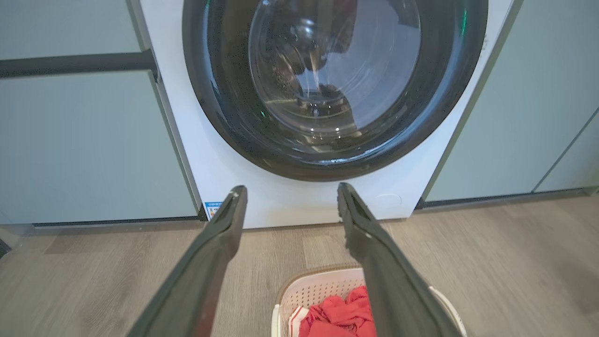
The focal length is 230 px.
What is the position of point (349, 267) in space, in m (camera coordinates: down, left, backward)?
(0.211, -0.102, -0.455)

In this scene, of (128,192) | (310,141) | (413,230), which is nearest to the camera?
(310,141)

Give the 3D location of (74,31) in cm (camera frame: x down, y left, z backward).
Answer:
(-19.9, 33.9, -32.6)

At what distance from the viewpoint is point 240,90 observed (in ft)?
1.316

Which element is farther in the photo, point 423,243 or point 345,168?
point 423,243

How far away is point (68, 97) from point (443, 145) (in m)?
0.774

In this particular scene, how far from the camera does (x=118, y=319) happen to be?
0.494 m

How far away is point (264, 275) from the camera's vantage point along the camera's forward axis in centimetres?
57.9

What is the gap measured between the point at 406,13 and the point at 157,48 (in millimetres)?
399

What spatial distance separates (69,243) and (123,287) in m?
0.266

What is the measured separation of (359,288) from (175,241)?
51.8cm

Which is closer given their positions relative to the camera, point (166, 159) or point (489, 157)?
point (166, 159)

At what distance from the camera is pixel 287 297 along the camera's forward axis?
41.8 cm

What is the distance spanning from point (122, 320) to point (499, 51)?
980mm

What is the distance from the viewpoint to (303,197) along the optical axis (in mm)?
592

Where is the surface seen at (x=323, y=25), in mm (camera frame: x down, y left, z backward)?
(-226, -41, -375)

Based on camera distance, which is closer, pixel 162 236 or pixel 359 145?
pixel 359 145

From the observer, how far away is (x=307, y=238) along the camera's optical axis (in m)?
0.669

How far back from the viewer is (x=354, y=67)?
1.388 ft

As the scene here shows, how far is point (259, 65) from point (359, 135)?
24.0 cm

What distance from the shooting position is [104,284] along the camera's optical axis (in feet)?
1.822

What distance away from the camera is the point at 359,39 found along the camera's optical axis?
393 millimetres

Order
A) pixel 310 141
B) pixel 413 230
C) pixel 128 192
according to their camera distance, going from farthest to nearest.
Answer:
pixel 413 230, pixel 128 192, pixel 310 141
